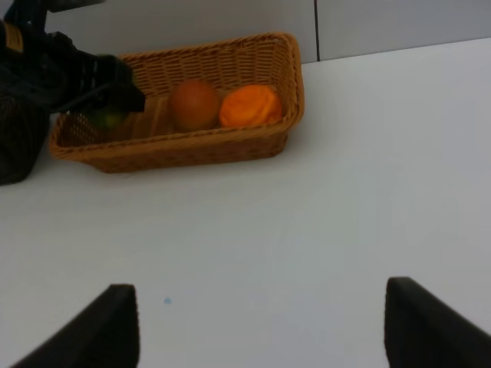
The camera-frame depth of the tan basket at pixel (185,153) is 52 centimeters.
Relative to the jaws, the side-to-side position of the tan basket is 7 centimeters to the left.
